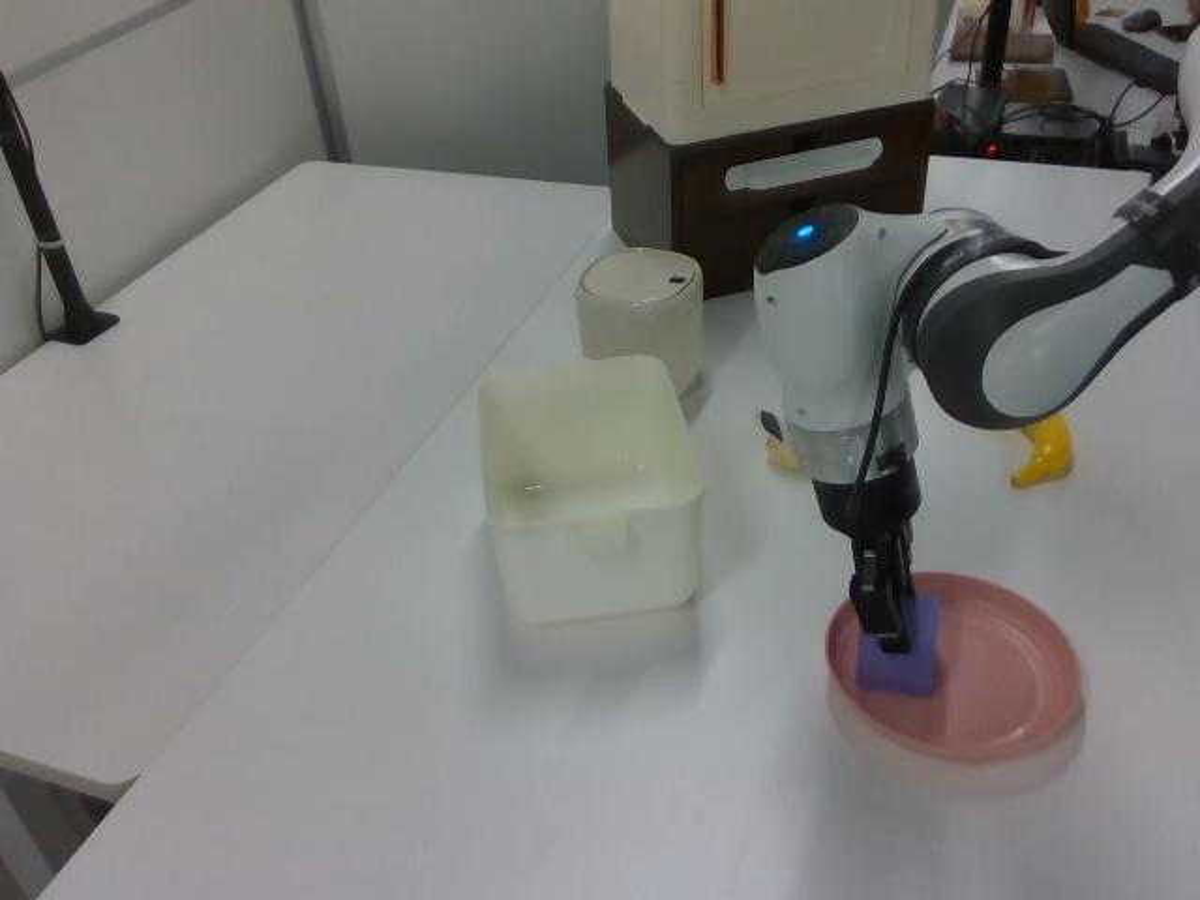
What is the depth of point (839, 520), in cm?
82.7
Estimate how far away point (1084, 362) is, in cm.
65.9
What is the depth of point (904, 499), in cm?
81.2
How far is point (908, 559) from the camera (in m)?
0.909
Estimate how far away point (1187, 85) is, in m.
0.691
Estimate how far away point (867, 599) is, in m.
0.820
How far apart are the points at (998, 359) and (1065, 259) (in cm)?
7.2
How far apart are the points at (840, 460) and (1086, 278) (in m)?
0.203
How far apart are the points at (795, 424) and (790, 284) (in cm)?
11.5
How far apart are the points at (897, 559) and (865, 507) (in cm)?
6.6
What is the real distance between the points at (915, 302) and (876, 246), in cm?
4.3
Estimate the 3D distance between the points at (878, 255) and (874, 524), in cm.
20.0
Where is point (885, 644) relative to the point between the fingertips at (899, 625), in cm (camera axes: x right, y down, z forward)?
-2.0, 0.9, -3.7
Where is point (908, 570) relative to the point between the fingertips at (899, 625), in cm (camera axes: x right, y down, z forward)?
0.7, -4.4, -0.3
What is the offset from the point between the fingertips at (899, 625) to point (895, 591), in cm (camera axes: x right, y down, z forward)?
-1.9, -3.5, -6.3
